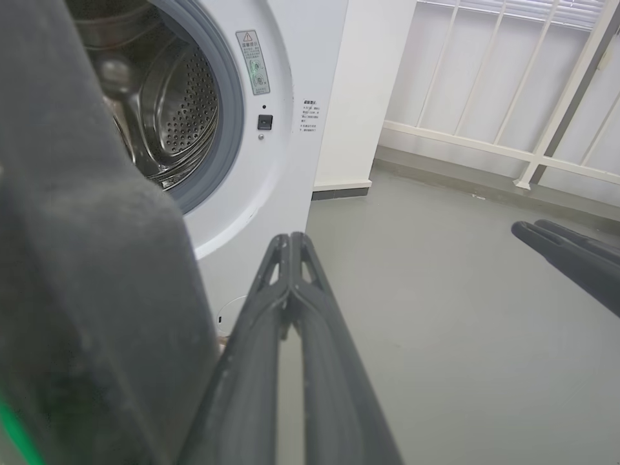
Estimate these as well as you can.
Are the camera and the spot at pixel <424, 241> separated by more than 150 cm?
No.
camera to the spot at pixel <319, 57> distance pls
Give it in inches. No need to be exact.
~17 in.
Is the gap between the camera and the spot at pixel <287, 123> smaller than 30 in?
Yes.
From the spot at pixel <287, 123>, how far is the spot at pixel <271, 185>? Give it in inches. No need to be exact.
~4 in.
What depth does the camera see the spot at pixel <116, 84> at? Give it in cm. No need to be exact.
~67 cm.
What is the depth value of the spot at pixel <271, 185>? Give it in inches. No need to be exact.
~21 in.
